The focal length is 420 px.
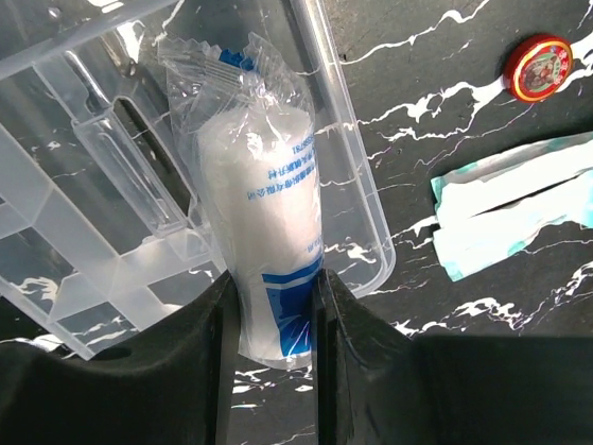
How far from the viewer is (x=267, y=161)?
0.099 metres

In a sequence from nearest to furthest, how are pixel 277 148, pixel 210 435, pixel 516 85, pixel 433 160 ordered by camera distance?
pixel 210 435 → pixel 277 148 → pixel 516 85 → pixel 433 160

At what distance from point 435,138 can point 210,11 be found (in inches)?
4.21

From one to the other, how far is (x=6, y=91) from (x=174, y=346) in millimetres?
127

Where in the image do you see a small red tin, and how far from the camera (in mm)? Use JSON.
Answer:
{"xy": [538, 65], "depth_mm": 164}

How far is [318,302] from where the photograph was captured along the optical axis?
106mm

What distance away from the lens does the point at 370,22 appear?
15.1cm

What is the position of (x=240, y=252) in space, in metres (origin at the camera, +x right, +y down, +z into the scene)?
(-0.015, 0.008, 0.115)

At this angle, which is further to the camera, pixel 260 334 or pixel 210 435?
pixel 260 334

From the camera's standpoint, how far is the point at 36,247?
18.2 cm

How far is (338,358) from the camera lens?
7.0cm

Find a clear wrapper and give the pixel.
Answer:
(260, 211)

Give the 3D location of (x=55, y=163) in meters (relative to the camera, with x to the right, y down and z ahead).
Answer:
(-0.095, -0.023, 0.165)

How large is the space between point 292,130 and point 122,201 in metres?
0.109

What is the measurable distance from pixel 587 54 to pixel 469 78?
2.03 inches

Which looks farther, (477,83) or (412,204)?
(412,204)

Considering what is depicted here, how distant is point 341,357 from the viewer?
68mm

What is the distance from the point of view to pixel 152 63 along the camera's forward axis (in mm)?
147

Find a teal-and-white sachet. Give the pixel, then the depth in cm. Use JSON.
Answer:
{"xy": [523, 206], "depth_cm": 21.2}

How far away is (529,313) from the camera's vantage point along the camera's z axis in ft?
0.936
